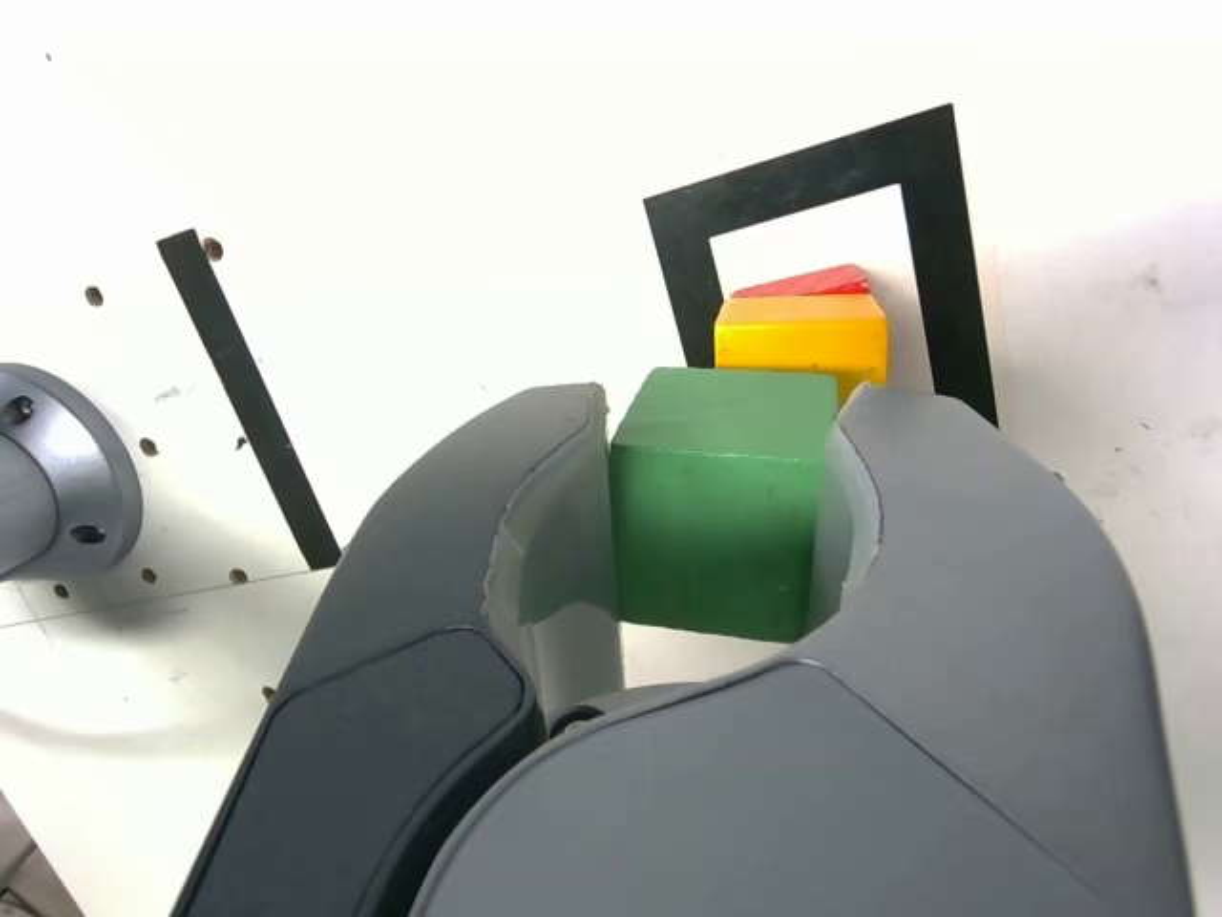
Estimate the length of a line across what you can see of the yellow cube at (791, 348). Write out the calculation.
Actual size ~ 3.9 cm
Edge pixels: (716, 348), (886, 348)
Size in pixels = 886 - 716 = 170 px
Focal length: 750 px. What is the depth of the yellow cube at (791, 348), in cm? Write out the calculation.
Distance = focal length * actual size / size in pixels = 750 * 3.9 / 170 = 17.2 cm
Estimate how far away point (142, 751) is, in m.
0.406
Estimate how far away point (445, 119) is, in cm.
25.3
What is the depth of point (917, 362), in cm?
24.9
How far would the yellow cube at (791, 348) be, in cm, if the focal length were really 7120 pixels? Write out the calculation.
Distance = focal length * actual size / size in pixels = 7120 * 3.9 / 170 = 163.3 cm
